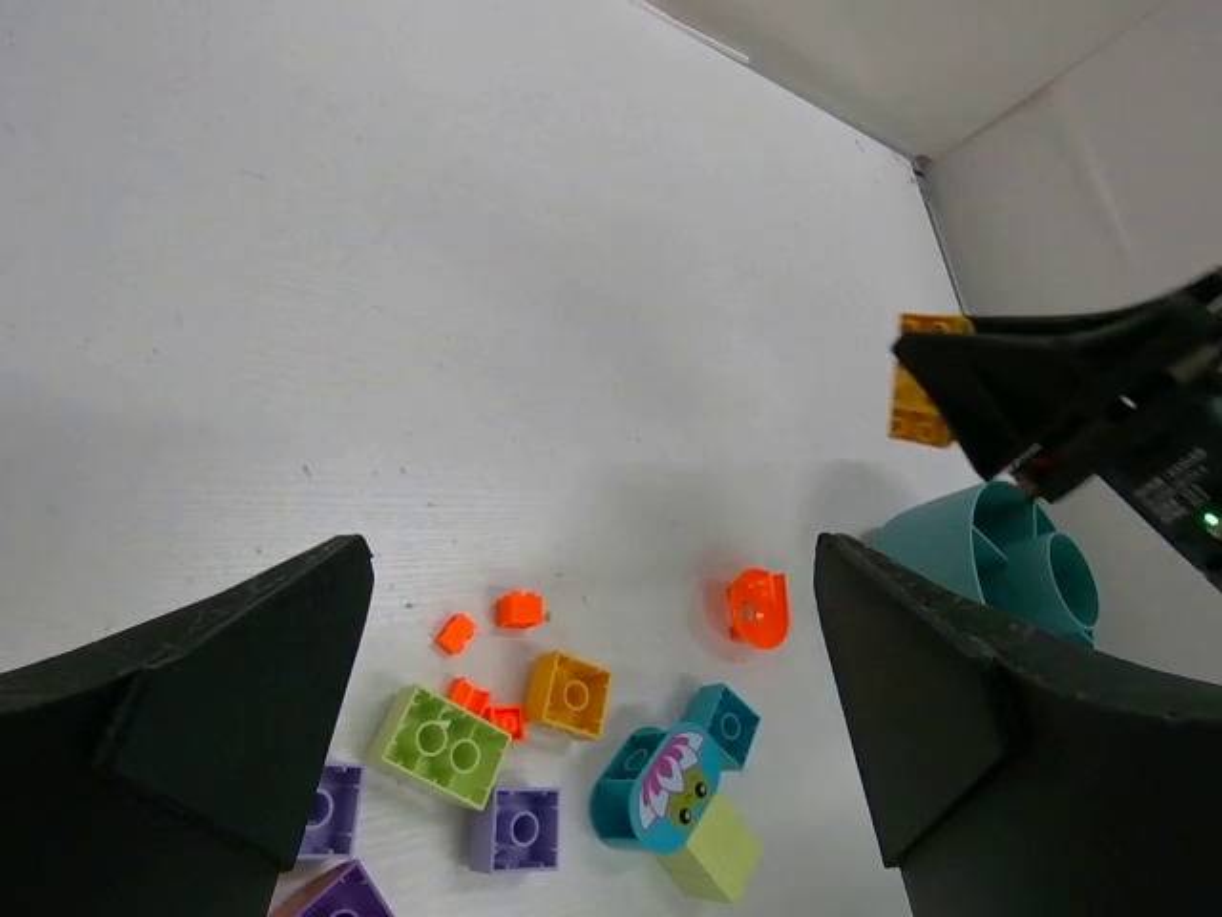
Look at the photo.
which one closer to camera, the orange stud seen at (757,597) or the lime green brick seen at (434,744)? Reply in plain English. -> the lime green brick
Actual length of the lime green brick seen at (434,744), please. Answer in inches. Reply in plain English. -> I make the lime green brick seen at (434,744) about 2.0 inches.
